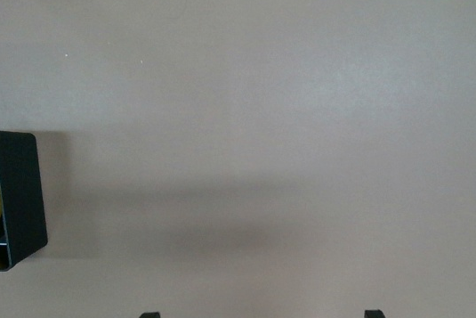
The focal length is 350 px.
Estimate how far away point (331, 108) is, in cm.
61.4
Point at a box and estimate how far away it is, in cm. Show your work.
Position in the image: (21, 198)
Edge pixels: (23, 133), (23, 259)
Size in the image = 259 - 133 = 126 px
Real size ≈ 22.6 cm
Distance = focal length · real size / size in the image = 350 · 22.6 / 126 = 62.8 cm
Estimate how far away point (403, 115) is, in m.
0.611
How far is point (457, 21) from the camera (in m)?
0.578
